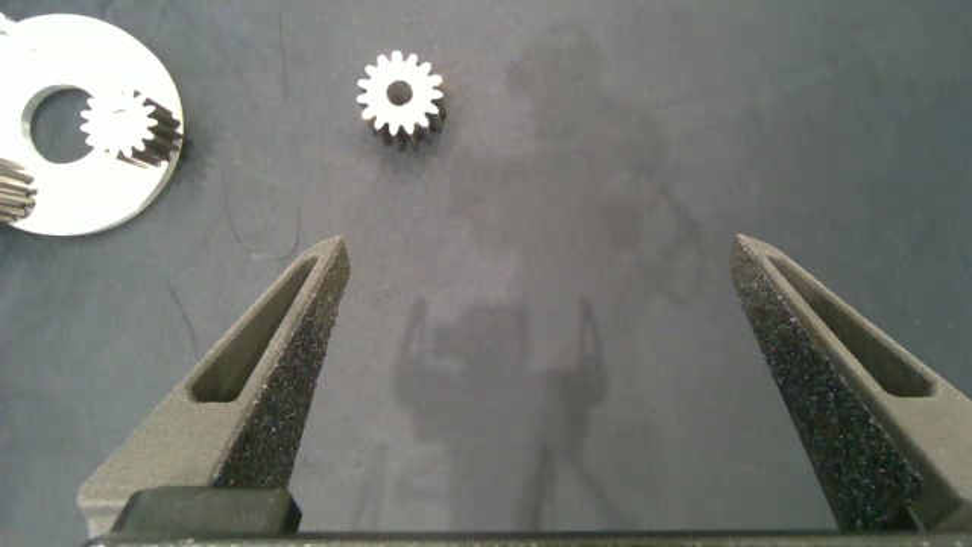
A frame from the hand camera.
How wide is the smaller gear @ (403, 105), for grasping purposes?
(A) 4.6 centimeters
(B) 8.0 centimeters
A
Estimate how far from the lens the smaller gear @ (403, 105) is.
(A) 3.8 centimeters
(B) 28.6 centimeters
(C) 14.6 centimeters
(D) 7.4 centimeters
B
